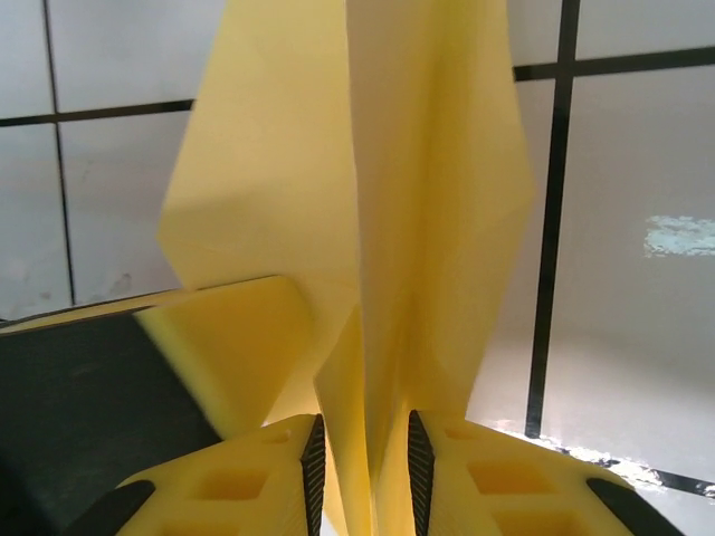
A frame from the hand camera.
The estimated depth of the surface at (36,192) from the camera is 20.3 cm.
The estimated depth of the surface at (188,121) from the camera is 15.8 cm.
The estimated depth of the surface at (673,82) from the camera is 9.8 cm.
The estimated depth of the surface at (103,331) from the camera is 7.9 cm.
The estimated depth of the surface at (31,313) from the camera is 21.8 cm.
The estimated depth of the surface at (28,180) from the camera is 20.4 cm.
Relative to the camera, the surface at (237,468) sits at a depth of 6.9 cm.
